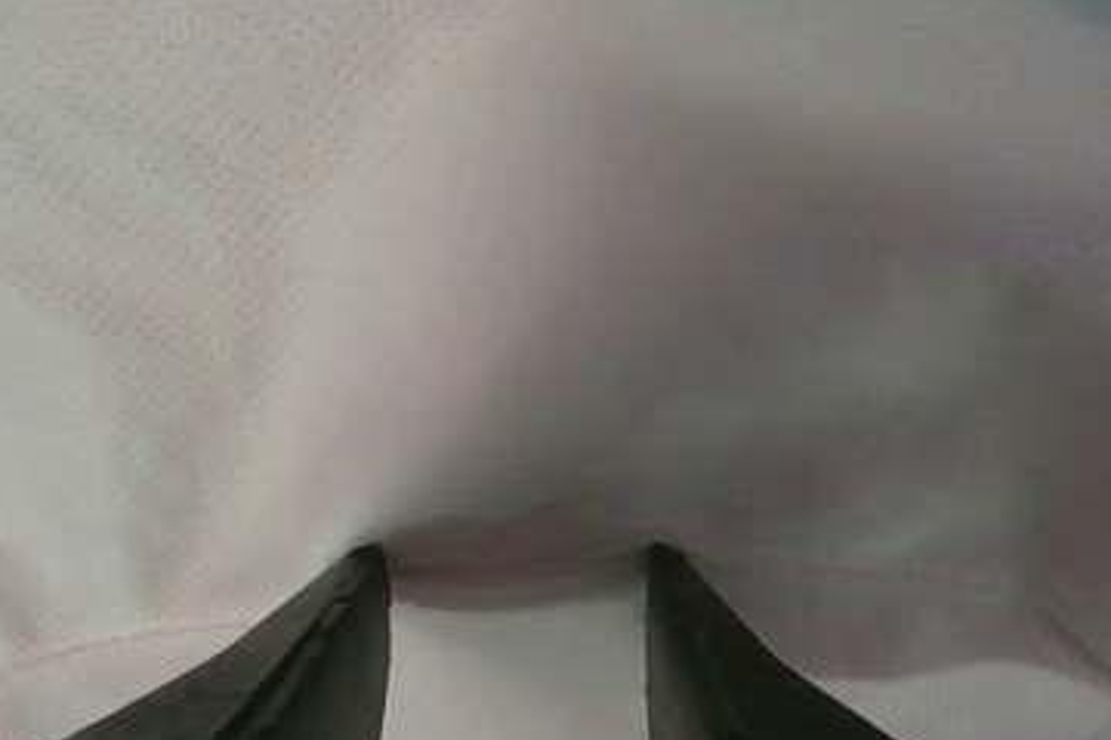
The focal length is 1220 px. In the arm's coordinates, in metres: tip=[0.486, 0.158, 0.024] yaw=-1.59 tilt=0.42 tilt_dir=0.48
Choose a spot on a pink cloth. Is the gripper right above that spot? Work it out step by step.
Pink cloth: pixel (1013, 279)
Spot straight below the gripper: (525, 549)
Offset right in the image ≈ 0.052 m
Offset up in the image ≈ 0.041 m
Image right, in the arm's axes = (cos(yaw), sin(yaw)) = (cos(-1.59), sin(-1.59)) = (-0.019, -1.000)
Image up, in the arm's axes = (-sin(yaw), cos(yaw)) = (1.000, -0.019)
Move = offset right × image right + offset up × image up = 0.052 × (-0.019, -1.000) + 0.041 × (1.000, -0.019) = (0.040, -0.053) m
New position = tip + move = (0.486, 0.158) + (0.040, -0.053) = (0.526, 0.105) m
Distance to move = √(0.040² + (-0.053)²) = 0.066 m
Lined up (within 0.02 m)? 0.066 ≥ 0.02, so no
